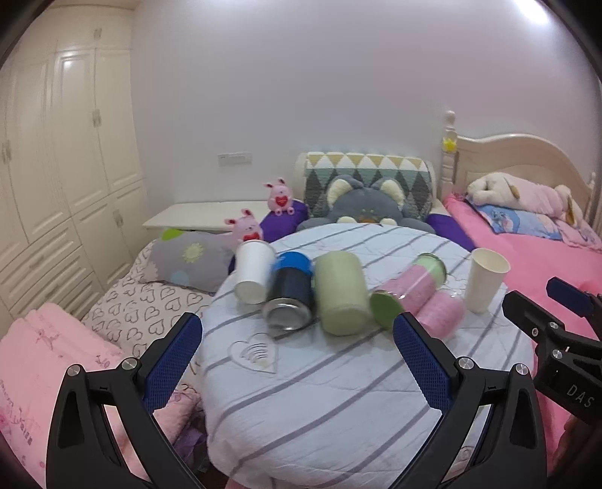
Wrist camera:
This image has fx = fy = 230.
Question: Tell me how far into the scene the striped white quilted cover at column 339, row 376 sits, measured from the camera.
Answer: about 23 centimetres

Question: depth of pixel column 186, row 205
Answer: about 159 centimetres

Question: From the camera's point of view, which is nearer: pixel column 177, row 90 or pixel column 158, row 356?
Answer: pixel column 158, row 356

Question: Tell me the distance between the striped white quilted cover at column 339, row 376 and pixel column 177, row 90.
Answer: about 176 centimetres

Question: what is distance of pixel column 300, row 373 to the camera
Answer: about 24 centimetres

Question: What's the depth of pixel column 204, row 342 in this frame?
Answer: about 29 centimetres

